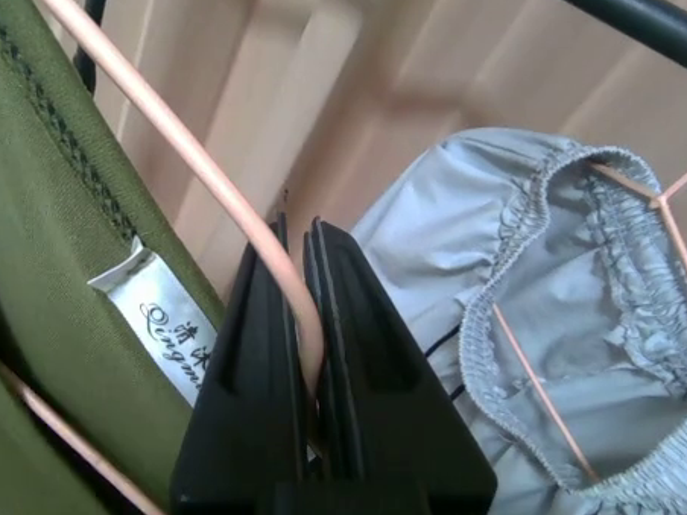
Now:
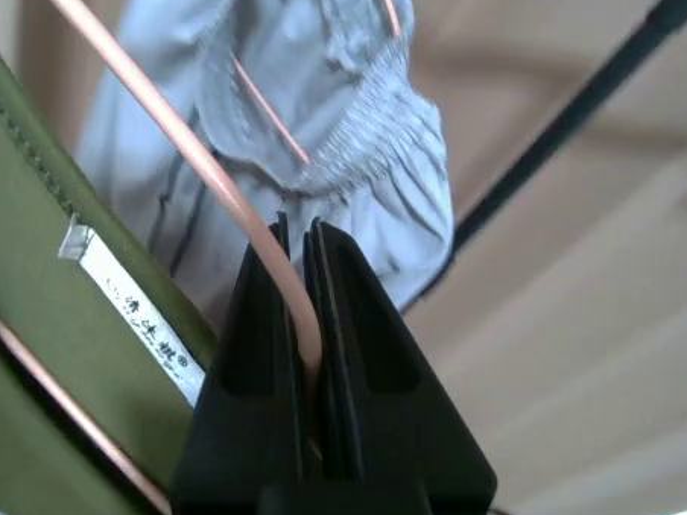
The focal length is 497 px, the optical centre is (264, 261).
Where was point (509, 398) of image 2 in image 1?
out of view
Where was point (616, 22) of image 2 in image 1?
out of view
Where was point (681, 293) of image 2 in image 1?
out of view
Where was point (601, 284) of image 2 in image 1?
out of view
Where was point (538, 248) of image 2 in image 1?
out of view
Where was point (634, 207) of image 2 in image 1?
out of view
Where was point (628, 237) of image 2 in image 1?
out of view
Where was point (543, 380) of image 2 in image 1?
out of view
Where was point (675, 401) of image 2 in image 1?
out of view
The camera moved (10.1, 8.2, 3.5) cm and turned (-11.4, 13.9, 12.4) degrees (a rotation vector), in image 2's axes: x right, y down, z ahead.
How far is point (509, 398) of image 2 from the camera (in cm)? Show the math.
Match in image 1: out of view, so can't triangulate
Depth by eye ≈ 87.9 cm
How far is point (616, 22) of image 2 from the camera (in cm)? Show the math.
Match in image 1: out of view, so can't triangulate
Depth by eye ≈ 43.6 cm
